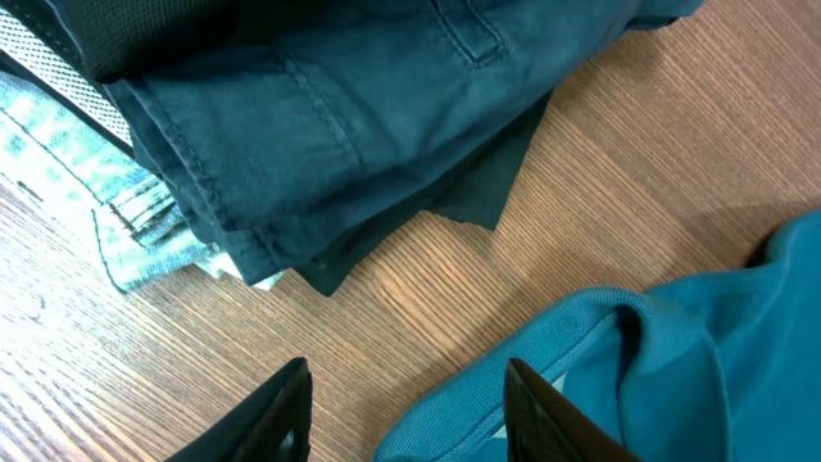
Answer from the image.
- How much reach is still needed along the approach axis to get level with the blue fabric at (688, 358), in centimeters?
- 8.3 centimeters
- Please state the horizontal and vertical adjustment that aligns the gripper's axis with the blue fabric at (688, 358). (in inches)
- right 5.3 inches, then down 2.8 inches
